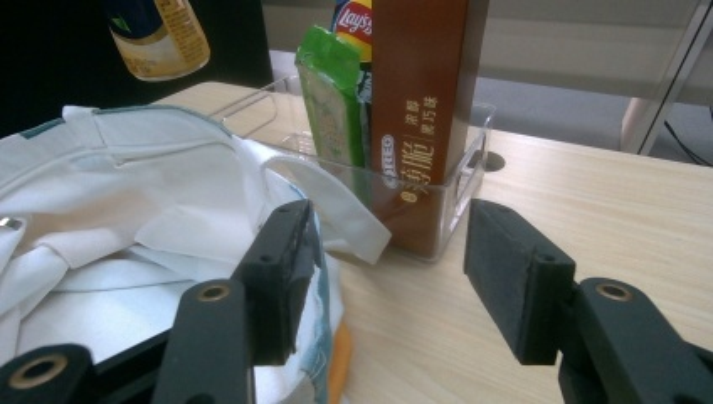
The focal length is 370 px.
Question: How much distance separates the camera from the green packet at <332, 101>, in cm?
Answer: roughly 26.5 centimeters

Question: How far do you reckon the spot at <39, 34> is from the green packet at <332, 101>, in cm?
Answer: roughly 121.0 centimeters

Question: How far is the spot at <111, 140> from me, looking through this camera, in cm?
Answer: roughly 25.4 centimeters

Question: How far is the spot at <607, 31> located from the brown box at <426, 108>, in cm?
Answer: roughly 138.9 centimeters

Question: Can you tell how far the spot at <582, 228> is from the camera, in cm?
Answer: roughly 32.6 centimeters

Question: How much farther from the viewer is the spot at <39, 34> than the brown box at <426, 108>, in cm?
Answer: roughly 79.2 centimeters

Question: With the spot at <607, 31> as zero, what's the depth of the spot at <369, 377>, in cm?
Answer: roughly -99.6 centimeters

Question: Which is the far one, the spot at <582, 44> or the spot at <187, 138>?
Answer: the spot at <582, 44>

